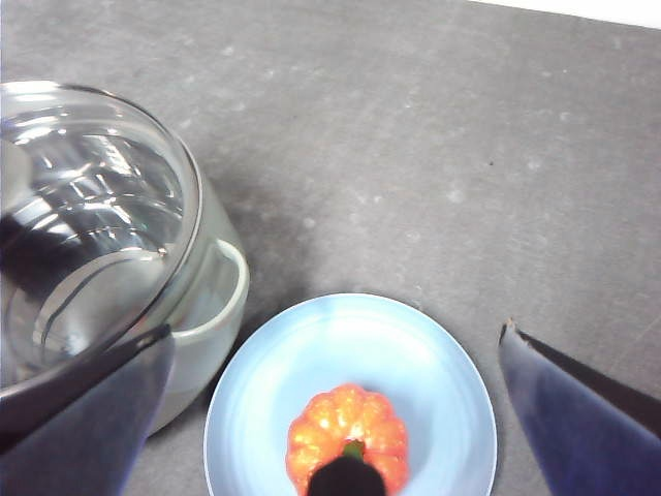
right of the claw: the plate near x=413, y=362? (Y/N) Y.
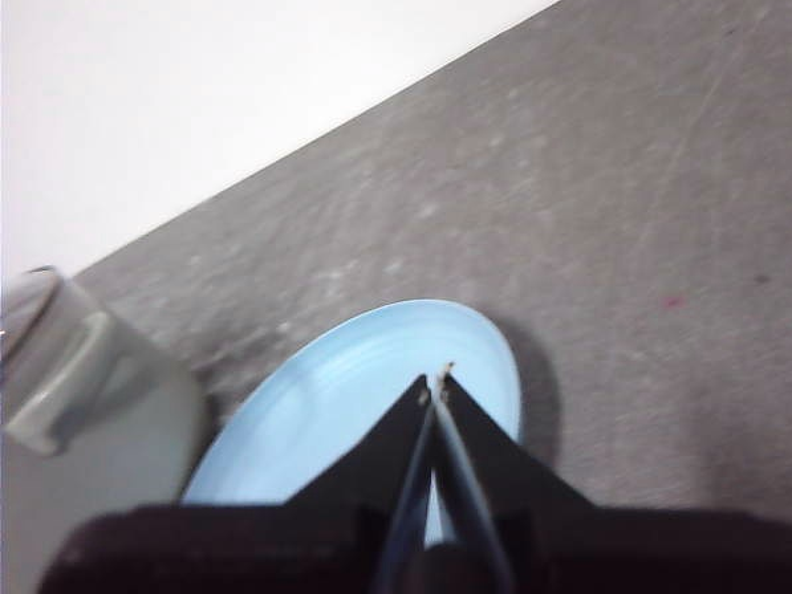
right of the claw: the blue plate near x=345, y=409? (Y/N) N.
